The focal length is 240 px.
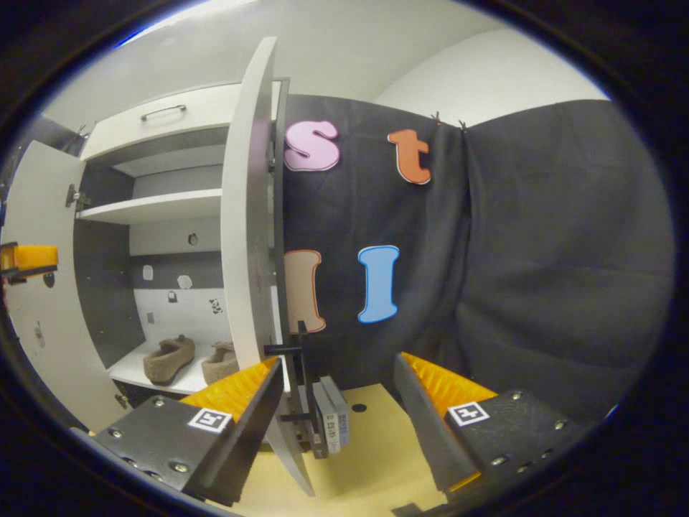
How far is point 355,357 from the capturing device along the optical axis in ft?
2.588

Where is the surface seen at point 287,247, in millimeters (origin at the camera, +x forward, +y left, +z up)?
(691, 175, 39)

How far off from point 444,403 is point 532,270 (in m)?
0.727

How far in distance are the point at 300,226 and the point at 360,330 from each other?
0.456m

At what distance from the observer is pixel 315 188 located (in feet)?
2.305

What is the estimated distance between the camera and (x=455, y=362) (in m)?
0.816

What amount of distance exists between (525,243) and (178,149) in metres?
1.026

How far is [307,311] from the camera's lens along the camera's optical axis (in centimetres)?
72.1

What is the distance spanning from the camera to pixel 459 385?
3.56 inches

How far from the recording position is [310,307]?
72.3cm

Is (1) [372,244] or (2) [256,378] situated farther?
(1) [372,244]

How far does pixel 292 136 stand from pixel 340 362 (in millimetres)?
929

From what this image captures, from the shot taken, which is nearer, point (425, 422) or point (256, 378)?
point (425, 422)

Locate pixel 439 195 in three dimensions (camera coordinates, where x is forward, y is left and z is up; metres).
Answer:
(0.807, -0.369, 0.275)

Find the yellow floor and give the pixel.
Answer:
(368, 459)

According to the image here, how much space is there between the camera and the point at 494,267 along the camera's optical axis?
0.691m

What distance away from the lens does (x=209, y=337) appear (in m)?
0.575

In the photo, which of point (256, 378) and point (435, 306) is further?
point (435, 306)
